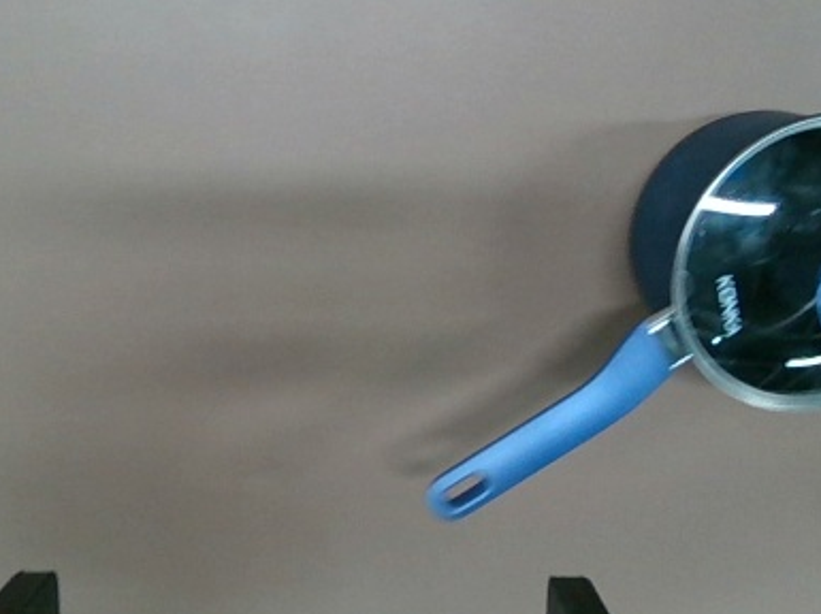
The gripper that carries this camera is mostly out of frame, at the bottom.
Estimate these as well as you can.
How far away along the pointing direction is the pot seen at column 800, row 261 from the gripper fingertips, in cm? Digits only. 28.2
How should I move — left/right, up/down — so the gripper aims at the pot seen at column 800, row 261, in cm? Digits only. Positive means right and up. [+24.7, +4.8]
